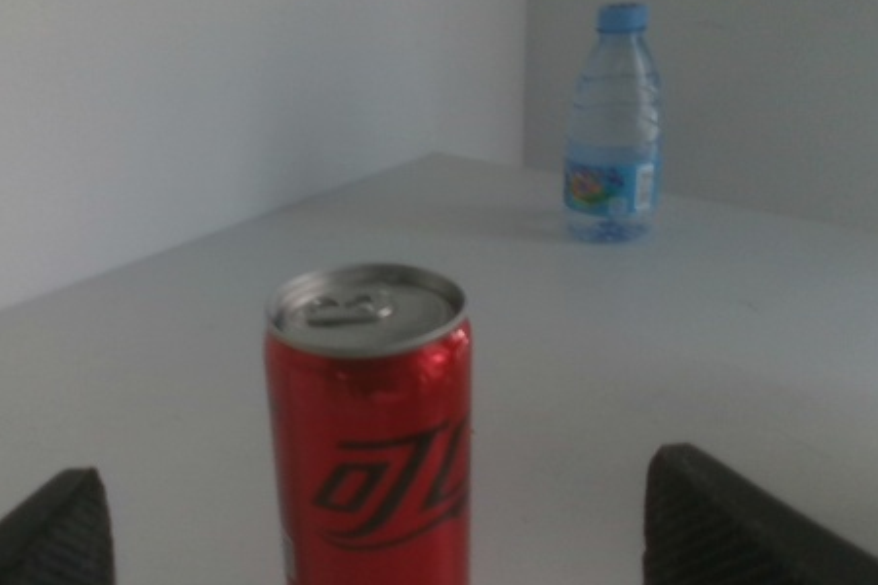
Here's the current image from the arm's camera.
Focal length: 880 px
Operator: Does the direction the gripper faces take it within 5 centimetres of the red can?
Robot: Yep.
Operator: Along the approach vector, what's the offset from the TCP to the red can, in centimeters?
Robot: ~7.9 centimetres.
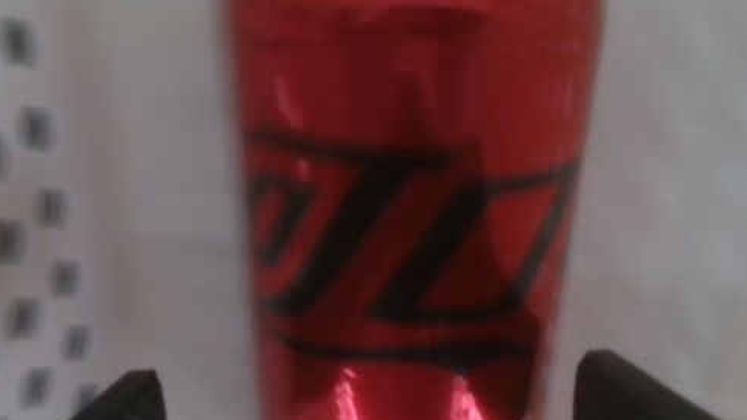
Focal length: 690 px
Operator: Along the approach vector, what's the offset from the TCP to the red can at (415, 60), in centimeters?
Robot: ~4.0 centimetres.
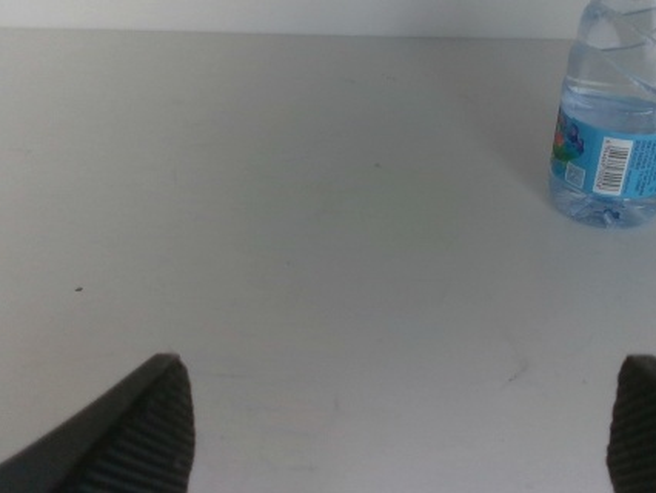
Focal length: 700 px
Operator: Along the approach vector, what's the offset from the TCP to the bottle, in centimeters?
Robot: ~23.5 centimetres.
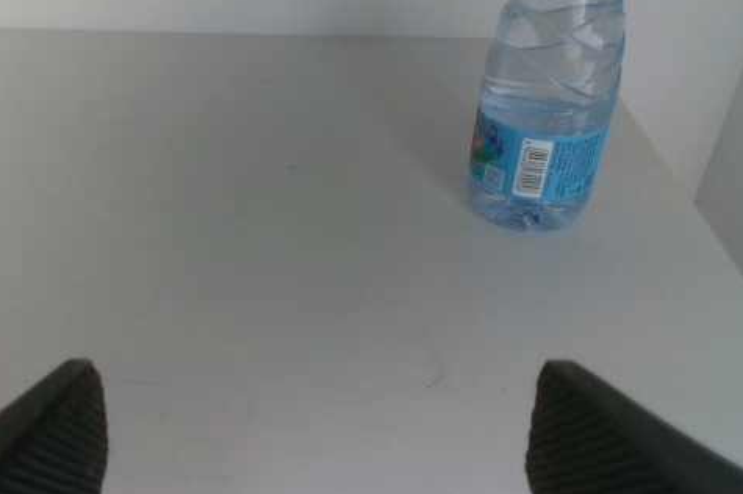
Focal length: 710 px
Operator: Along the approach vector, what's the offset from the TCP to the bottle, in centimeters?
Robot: ~23.4 centimetres.
